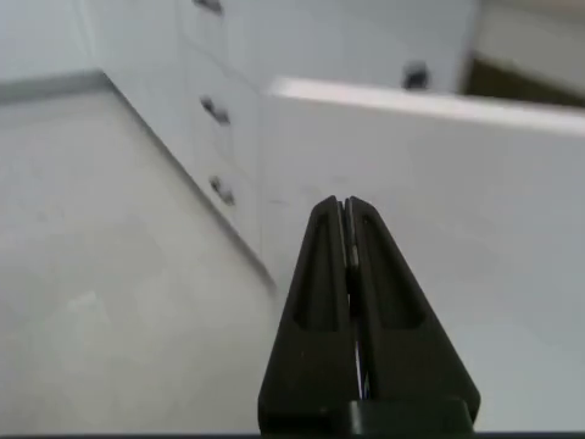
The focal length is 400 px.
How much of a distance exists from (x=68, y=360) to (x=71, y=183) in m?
0.747

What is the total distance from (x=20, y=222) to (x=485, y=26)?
4.715ft

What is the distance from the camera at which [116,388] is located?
83.1cm

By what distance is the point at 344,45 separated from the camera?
49.8 centimetres

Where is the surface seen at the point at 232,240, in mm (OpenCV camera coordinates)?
(-163, 62, 1121)

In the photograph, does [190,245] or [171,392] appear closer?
[171,392]

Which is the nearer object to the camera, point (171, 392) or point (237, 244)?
point (171, 392)

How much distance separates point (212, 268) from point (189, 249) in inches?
4.39

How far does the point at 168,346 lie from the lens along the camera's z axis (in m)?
0.886

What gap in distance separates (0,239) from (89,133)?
2.025 ft

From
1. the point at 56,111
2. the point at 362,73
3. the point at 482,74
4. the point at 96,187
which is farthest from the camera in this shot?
the point at 56,111

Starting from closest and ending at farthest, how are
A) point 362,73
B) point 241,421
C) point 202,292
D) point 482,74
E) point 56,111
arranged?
1. point 482,74
2. point 362,73
3. point 241,421
4. point 202,292
5. point 56,111

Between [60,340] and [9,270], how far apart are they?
35.7 centimetres

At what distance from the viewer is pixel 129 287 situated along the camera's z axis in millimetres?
1040

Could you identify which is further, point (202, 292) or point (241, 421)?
point (202, 292)

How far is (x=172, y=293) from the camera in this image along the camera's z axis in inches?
39.58

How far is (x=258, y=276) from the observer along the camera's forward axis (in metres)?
1.011

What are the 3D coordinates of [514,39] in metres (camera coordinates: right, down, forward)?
(0.179, -0.144, 0.306)

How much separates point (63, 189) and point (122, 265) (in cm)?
50.6

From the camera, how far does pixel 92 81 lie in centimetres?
204.6

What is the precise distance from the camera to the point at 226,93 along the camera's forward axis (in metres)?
0.914

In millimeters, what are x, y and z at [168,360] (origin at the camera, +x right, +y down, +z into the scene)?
(-261, 302, 863)

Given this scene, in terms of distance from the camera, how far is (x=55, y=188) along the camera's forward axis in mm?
1432
